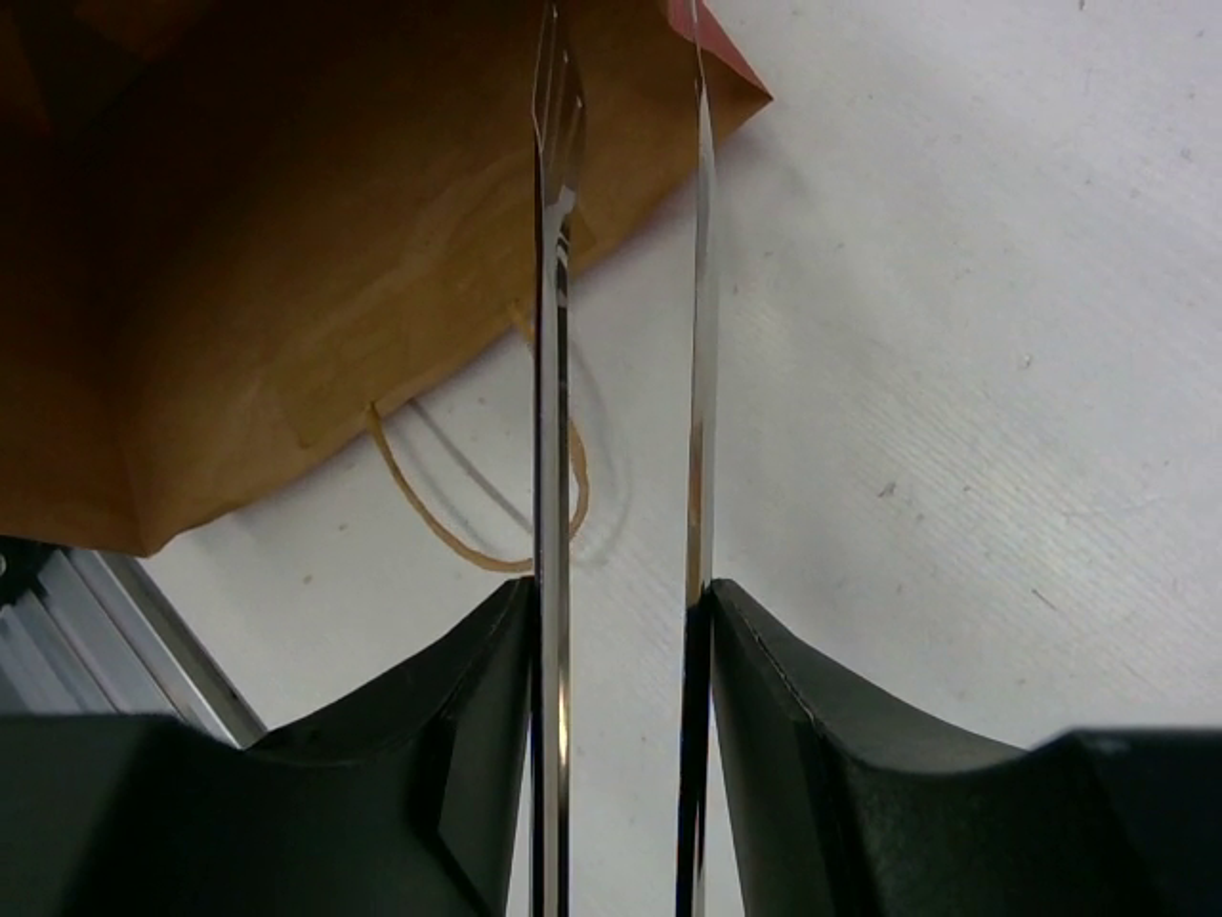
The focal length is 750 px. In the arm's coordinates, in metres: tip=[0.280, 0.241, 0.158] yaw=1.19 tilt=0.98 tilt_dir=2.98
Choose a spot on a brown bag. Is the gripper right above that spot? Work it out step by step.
Brown bag: pixel (270, 220)
Going straight down, the gripper lands at: (741, 542)
Error right in the picture ≈ -0.210 m
Error up in the picture ≈ 0.145 m
Picture right, in the arm's axes = (cos(yaw), sin(yaw)) = (cos(1.19), sin(1.19)) = (0.372, 0.928)
Picture up, in the arm's axes = (-sin(yaw), cos(yaw)) = (-0.928, 0.372)
Move = error right · picture right + error up · picture up = -0.210 · (0.372, 0.928) + 0.145 · (-0.928, 0.372) = (-0.213, -0.141) m
New position = tip + move = (0.280, 0.241) + (-0.213, -0.141) = (0.067, 0.100) m
Length of the move = √((-0.213)² + (-0.141)²) = 0.255 m
Lined up (within 0.02 m)? 0.255 ≥ 0.02, so no
